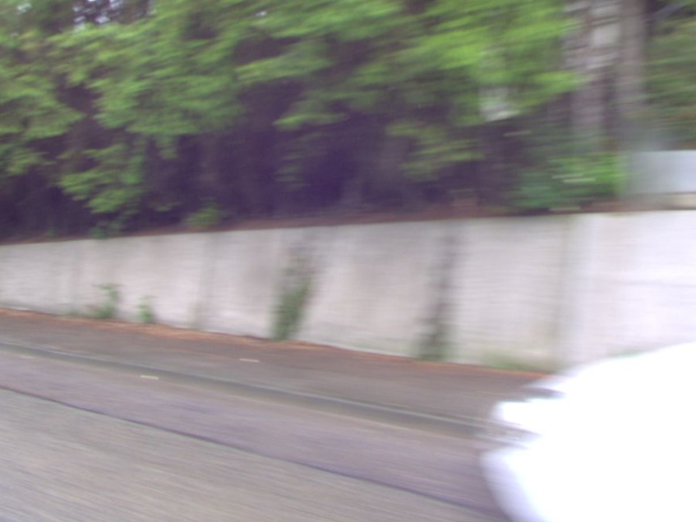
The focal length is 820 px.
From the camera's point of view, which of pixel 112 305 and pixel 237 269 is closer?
pixel 237 269

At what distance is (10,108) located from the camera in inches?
430

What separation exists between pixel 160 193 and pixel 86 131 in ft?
5.18

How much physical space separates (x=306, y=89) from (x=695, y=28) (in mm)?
3735

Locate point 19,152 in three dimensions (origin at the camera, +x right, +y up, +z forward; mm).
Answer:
(-4891, 1579, 12162)

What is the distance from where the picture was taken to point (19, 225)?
15.4m

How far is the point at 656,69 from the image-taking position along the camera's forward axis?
9.06m

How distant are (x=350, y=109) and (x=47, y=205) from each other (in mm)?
7043

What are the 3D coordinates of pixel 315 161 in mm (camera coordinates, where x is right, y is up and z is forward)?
(-383, 1133, 9573)

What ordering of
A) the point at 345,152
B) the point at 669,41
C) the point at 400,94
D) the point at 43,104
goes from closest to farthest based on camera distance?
the point at 400,94 < the point at 669,41 < the point at 345,152 < the point at 43,104

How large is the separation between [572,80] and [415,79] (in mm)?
1279

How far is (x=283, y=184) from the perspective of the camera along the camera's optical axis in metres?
10.2

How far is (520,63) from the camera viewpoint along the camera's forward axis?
21.5 feet

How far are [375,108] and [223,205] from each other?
3.38 m

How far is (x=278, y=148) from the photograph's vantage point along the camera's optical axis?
1001 cm

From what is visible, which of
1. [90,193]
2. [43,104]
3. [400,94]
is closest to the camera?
[400,94]

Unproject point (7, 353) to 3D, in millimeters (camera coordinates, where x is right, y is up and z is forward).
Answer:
(-4142, -1087, 10047)

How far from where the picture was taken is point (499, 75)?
6.56 meters

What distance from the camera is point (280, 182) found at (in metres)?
10.2

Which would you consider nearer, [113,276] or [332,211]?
[332,211]

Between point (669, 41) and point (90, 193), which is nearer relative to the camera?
point (669, 41)

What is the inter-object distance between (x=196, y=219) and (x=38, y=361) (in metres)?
2.83

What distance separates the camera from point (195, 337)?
1061 centimetres
